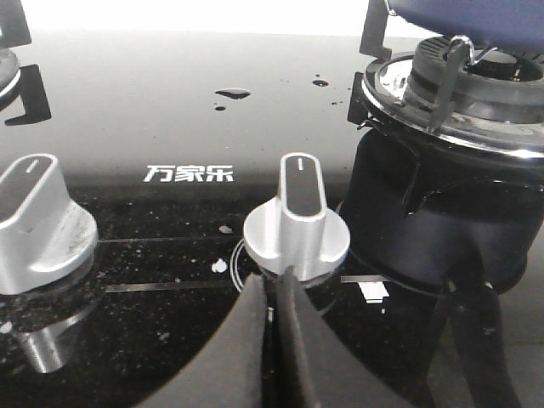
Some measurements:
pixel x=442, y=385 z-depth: 13.6 centimetres
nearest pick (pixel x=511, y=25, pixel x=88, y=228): pixel x=88, y=228
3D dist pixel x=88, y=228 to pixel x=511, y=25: 23.4 centimetres
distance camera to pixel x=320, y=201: 14.5 centimetres
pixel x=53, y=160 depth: 16.1 centimetres
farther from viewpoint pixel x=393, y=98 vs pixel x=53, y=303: pixel x=393, y=98
